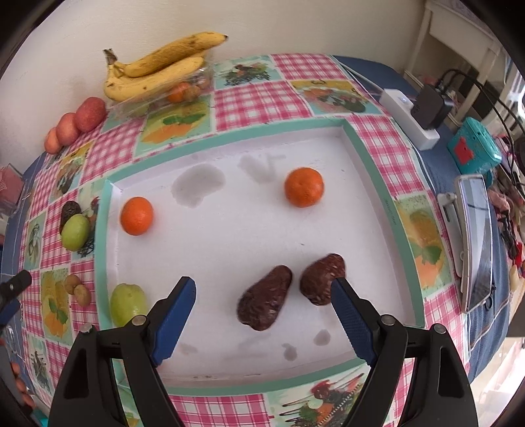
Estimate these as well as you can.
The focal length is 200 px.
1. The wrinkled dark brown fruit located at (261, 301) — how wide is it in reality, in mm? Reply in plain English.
A grasp on the wrinkled dark brown fruit located at (261, 301) requires a jaw opening of about 28 millimetres.
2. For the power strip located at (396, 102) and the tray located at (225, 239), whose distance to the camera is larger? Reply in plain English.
Comparing the power strip located at (396, 102) with the tray located at (225, 239), the object at greater depth is the power strip.
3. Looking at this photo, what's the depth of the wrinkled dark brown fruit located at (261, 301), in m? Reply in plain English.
The distance between the lens and the wrinkled dark brown fruit located at (261, 301) is 0.134 metres.
